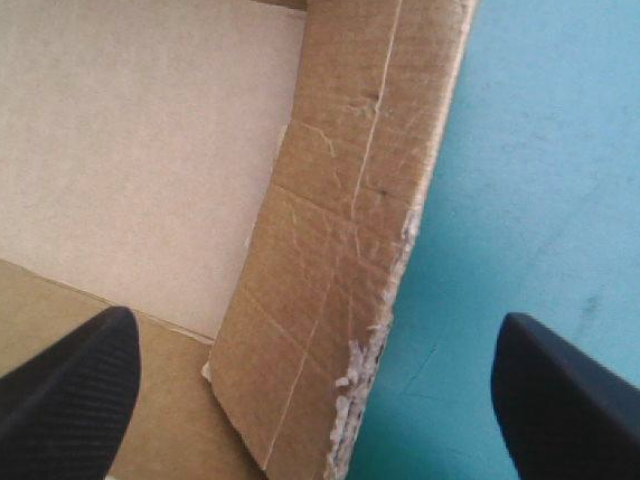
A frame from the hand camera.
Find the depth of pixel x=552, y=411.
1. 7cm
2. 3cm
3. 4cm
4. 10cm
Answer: 4.
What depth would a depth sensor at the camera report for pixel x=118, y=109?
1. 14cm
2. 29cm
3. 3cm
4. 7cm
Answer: 2.
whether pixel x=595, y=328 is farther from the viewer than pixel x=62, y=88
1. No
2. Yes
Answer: 1.
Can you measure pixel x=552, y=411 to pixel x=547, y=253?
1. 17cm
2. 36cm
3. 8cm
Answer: 1.
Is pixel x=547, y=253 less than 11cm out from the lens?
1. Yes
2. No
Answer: 2.
